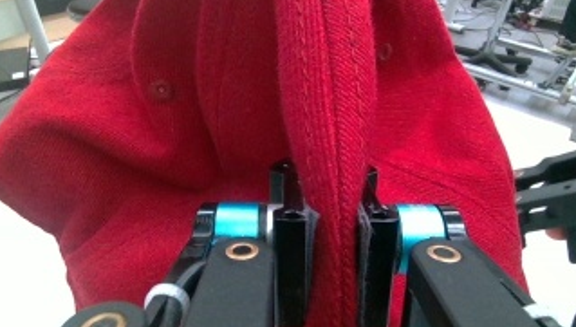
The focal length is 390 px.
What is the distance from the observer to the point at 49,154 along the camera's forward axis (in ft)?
0.447

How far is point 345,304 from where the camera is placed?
8.6 centimetres

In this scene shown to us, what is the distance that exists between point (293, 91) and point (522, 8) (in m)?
3.632

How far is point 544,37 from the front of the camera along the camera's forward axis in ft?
8.947

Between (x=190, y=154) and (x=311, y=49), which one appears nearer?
(x=311, y=49)

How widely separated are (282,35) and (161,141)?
7.8 centimetres

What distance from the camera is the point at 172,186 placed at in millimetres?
154

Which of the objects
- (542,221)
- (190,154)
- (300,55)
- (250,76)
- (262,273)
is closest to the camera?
(262,273)

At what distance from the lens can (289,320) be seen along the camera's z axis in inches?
3.43

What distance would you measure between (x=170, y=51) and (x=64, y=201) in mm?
68

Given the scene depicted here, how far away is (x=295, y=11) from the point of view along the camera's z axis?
88 mm

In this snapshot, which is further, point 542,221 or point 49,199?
point 542,221

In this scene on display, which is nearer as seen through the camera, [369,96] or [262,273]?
[262,273]

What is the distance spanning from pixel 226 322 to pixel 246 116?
87mm

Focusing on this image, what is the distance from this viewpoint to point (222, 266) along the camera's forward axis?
0.225 feet

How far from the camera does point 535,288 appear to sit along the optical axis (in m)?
0.335

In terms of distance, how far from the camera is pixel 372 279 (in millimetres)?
84

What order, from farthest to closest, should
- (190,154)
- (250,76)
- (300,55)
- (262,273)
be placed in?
(190,154) → (250,76) → (300,55) → (262,273)

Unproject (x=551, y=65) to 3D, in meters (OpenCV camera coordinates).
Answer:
(1.513, -0.560, 2.269)

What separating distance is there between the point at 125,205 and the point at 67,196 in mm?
20

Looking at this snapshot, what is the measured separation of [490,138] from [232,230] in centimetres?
11.4

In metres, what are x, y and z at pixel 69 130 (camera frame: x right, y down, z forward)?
(-0.077, -0.011, 0.136)

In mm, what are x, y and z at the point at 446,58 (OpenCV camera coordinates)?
(66, -44, 164)
